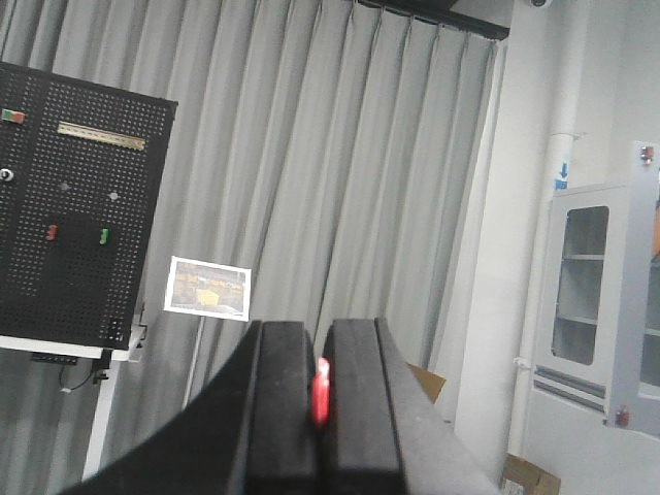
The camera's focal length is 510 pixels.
In terms of distance to the camera, between the point at (431, 454) and the point at (199, 298) the larger belongs to the point at (199, 298).
The picture puts the point at (600, 92) at a depth of 2.74m.
The z-distance from the camera to the point at (539, 404) is 2.23m.
In the real scene, the point at (528, 95) and the point at (600, 92) are separated by 0.45m, point to point.
The point at (528, 95) sits 2.62m from the camera.
From the lens, the point at (70, 50) is about 2.23m away.
Relative to the camera, the point at (508, 219) sits at a depth of 2.55m.
